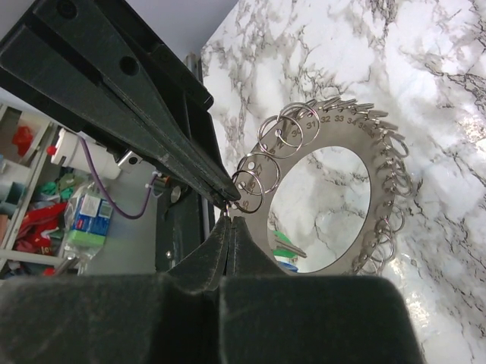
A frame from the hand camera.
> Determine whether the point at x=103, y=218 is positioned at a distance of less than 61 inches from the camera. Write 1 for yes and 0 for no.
1
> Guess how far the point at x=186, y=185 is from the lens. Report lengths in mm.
Around 489 millimeters.
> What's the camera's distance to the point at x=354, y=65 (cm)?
Around 30.7 centimeters.
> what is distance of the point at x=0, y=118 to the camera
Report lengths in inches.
Around 82.2 inches.
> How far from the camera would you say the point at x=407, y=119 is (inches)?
Around 9.7 inches.
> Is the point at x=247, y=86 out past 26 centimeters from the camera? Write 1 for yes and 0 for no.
1
